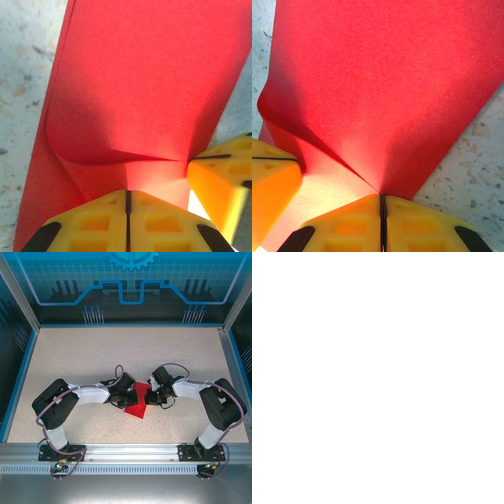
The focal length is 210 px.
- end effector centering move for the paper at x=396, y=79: 0.2 in to the right and 2.2 in up
